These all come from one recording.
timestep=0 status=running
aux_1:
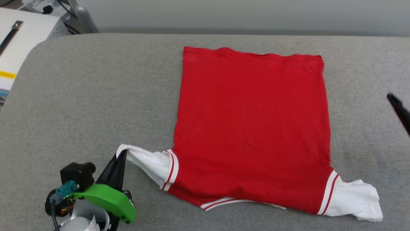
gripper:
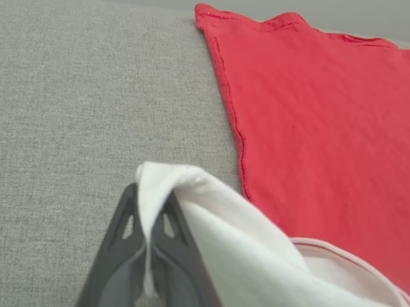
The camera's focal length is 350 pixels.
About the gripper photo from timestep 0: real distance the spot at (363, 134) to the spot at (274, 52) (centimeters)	11.5
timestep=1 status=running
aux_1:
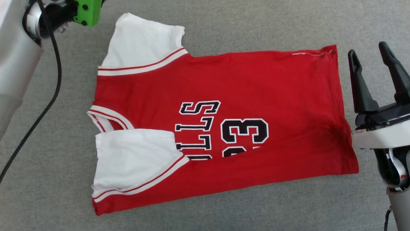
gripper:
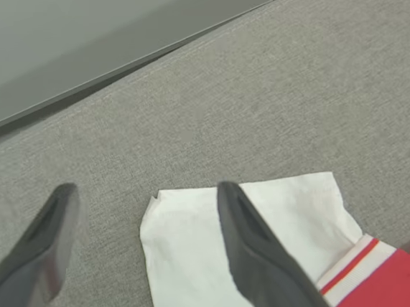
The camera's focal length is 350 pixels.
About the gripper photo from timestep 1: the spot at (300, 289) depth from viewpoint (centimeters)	7.2
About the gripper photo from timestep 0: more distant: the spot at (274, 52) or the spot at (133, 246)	spot at (274, 52)
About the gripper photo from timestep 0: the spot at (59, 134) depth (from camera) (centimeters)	21.7
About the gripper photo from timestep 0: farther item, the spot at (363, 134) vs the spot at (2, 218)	spot at (363, 134)
